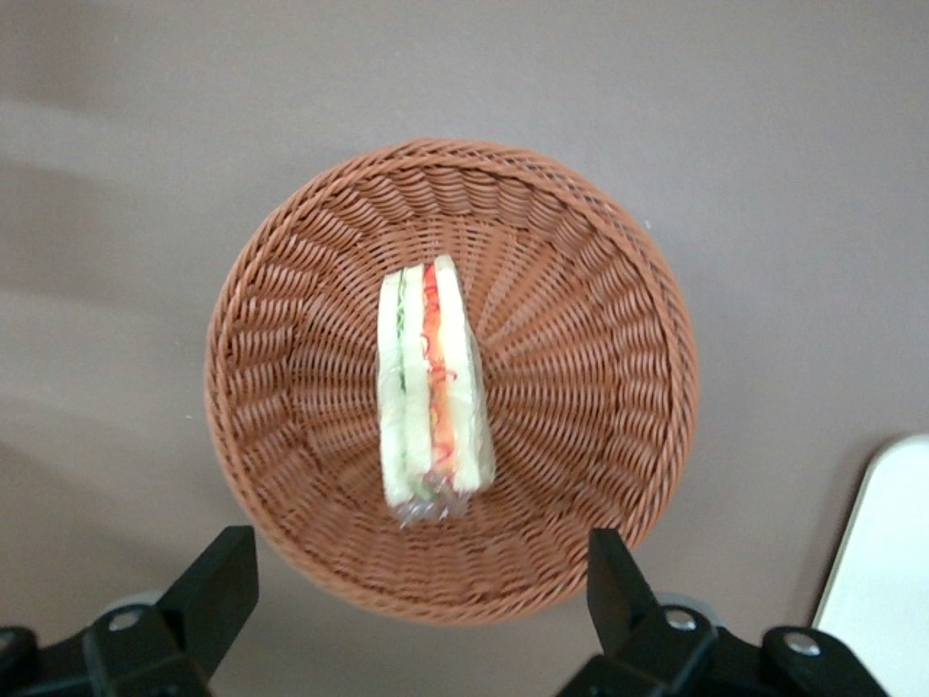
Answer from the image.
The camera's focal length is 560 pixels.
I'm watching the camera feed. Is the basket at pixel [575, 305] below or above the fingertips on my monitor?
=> above
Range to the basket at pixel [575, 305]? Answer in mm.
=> 363 mm
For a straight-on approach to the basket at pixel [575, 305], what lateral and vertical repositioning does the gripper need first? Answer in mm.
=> right 82 mm, up 51 mm
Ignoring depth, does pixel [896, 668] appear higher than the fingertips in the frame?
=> no
